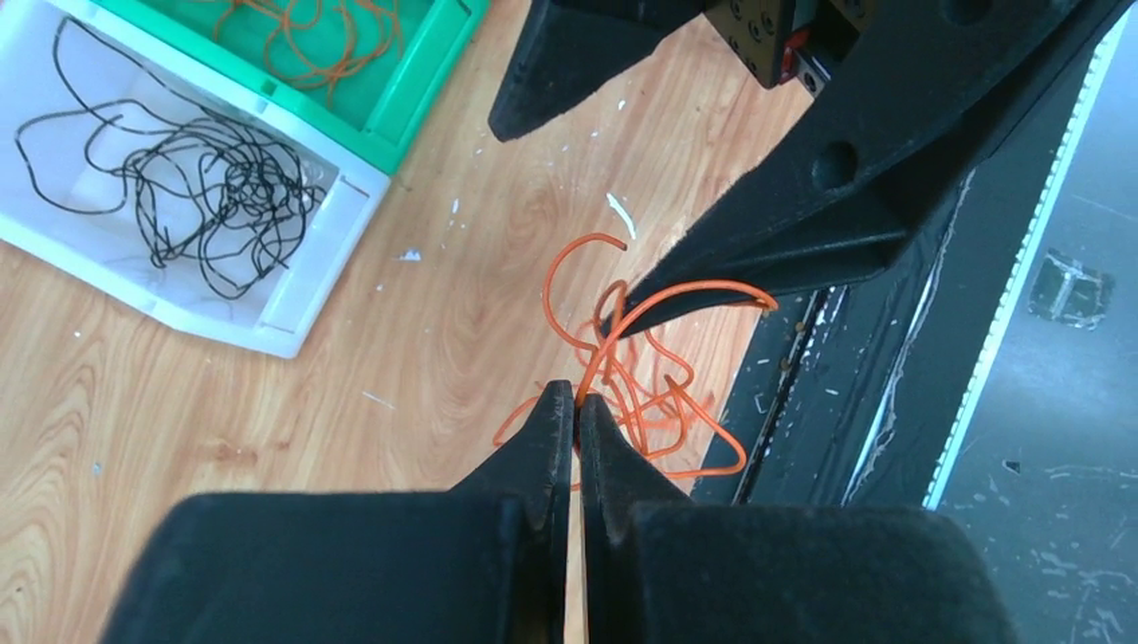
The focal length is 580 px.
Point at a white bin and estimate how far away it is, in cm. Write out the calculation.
Position in the image: (93, 244)
Edge pixels: (91, 283), (208, 69)
Span in the image = √((208 - 91)² + (283 - 69)²) = 244 px
Actual span ≈ 11.9 cm
Distance = focal length × actual span / span in the image = 580 × 11.9 / 244 = 28.3 cm
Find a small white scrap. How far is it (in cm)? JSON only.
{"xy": [613, 201], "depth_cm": 37.7}
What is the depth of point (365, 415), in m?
0.368
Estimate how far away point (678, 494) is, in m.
0.081
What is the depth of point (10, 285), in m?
0.348
